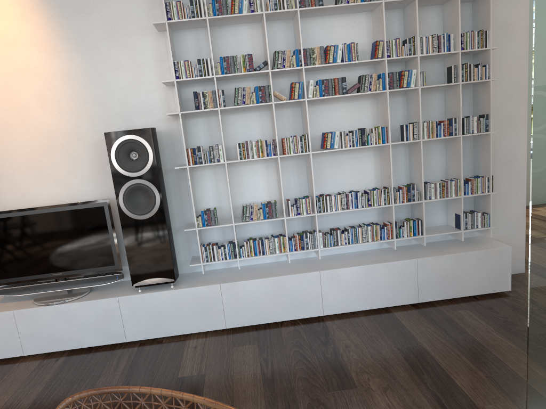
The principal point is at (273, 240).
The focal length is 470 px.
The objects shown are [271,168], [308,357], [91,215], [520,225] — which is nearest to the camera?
[308,357]

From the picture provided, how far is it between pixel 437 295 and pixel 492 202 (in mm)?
852

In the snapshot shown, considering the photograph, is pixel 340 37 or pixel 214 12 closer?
pixel 214 12

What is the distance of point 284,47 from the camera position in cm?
304

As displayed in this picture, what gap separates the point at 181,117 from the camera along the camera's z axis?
2891 millimetres

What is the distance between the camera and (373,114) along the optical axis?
3.19 meters

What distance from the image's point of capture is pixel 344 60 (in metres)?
2.89

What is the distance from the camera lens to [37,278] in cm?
304

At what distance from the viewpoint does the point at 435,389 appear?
218 centimetres

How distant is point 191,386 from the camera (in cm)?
244

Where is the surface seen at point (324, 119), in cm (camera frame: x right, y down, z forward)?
(35, -81, 316)

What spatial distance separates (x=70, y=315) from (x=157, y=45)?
1784mm

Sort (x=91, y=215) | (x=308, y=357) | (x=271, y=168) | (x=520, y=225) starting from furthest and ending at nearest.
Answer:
(x=520, y=225) > (x=271, y=168) > (x=91, y=215) > (x=308, y=357)

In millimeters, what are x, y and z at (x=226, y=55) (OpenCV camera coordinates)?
(-296, -1187, 3024)

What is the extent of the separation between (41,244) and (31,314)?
44 centimetres

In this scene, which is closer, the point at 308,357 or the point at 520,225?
the point at 308,357

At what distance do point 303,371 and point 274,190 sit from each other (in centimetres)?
130

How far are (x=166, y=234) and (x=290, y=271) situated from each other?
0.83 m

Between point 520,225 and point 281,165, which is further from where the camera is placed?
point 520,225

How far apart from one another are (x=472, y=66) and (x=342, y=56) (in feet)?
2.72

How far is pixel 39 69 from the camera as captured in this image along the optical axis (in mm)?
2949

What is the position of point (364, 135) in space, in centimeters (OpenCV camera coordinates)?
(58, -67, 301)

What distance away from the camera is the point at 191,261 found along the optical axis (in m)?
3.17
